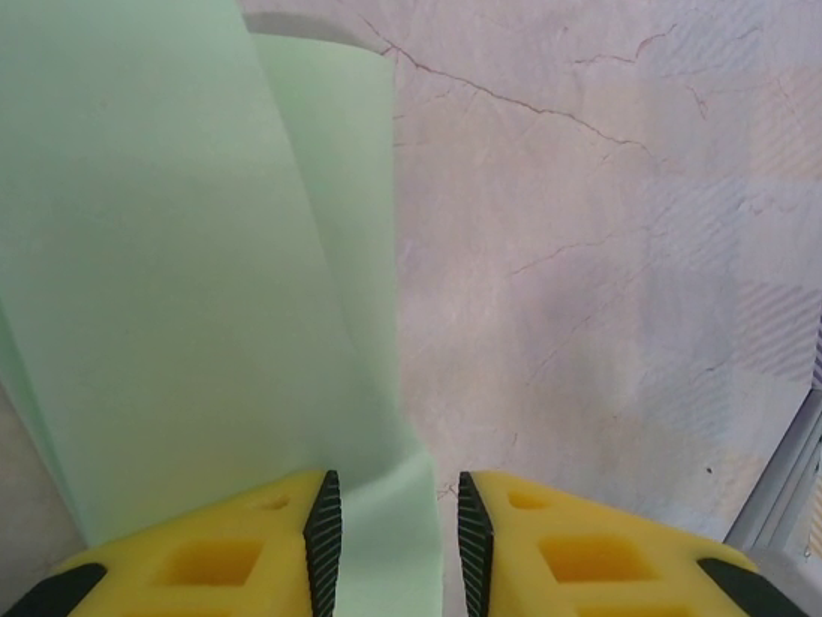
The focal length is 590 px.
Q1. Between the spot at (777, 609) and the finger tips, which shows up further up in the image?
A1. The finger tips.

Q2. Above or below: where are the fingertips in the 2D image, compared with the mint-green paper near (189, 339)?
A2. Below.

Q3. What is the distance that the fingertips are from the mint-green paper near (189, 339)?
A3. 42mm.

